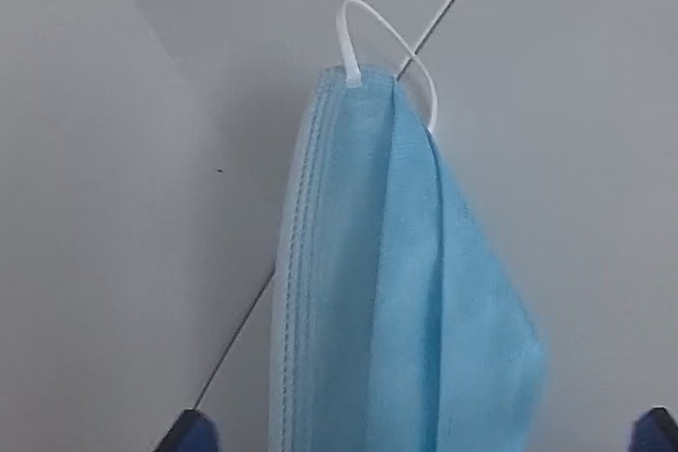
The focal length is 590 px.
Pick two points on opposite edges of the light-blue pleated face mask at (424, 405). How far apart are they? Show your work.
Real size: about 5.8 cm
Edge pixels: (271, 399), (533, 410)
Apparent size = sqrt((533 - 271)^2 + (410 - 399)^2) = 262 px
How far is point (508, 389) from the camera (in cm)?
12.4
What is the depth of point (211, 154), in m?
0.21
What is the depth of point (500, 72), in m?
0.20
